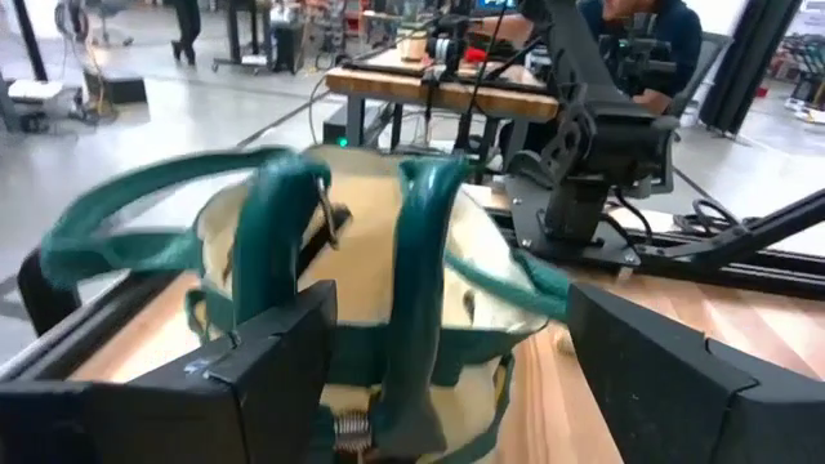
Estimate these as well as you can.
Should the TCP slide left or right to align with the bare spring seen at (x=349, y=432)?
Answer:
left
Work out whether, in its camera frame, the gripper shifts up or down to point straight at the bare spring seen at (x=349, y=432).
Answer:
down
